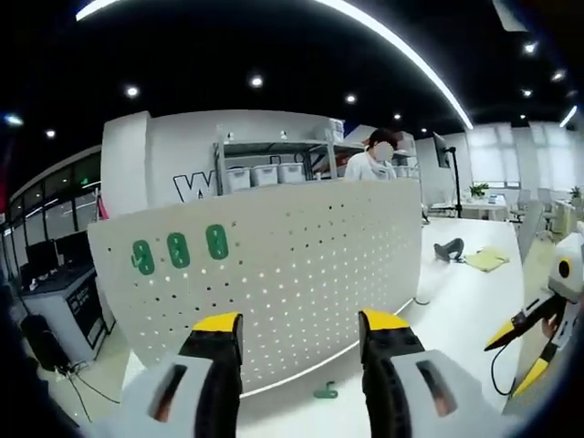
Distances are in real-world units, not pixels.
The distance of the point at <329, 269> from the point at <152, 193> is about 2.6 m.
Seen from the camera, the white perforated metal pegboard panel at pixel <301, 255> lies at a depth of 0.3 m.
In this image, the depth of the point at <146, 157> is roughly 1.9 m.
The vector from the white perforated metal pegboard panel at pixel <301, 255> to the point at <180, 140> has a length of 2.7 m.
